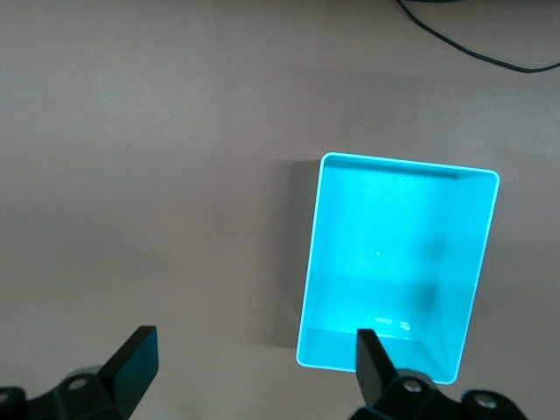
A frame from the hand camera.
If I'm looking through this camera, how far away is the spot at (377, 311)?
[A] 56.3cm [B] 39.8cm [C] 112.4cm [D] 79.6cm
A
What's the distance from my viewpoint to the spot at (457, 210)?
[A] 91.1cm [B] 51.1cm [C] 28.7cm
B
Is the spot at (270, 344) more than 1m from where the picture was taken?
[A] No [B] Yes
A
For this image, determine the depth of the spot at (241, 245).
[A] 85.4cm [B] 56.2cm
B
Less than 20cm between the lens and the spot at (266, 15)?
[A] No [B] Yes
A
